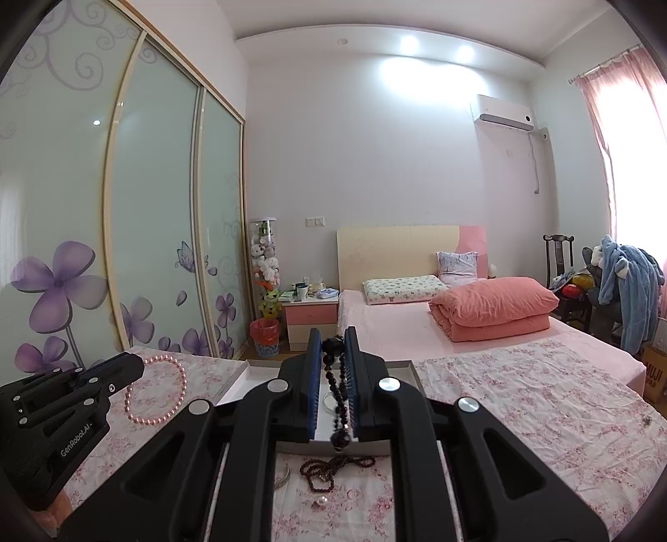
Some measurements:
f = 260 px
Tell me: the point at <314, 370> or the point at <333, 242>, which is nearer the camera?
=> point at <314, 370>
Camera-to-point at <440, 287> range? Report lengths in cm. Leave out the unit.
=> 188.8
Please tell me the depth of the point at <234, 70> as seen from the camera. Report lengths in cm. Leave out the unit.
=> 182.1
How far apart, point to point, are the point at <314, 370> and the point at <440, 287>? Report lengths in cm. Leave out the unit.
=> 198.8
Is it more than 80cm from the camera to the point at <162, 344>? Write 1 for yes and 0 for no.
=> 1
Is the point at <133, 283> out past 70cm from the camera? Write 1 for yes and 0 for no.
=> 1
What's the distance to the point at <466, 381> from the camera position? Report lengths in cm. Leave out the unit.
=> 39.7
How far is the point at <466, 381> away from the point at <234, 70>? Report lengths in cm. Leave out the unit.
=> 287.4
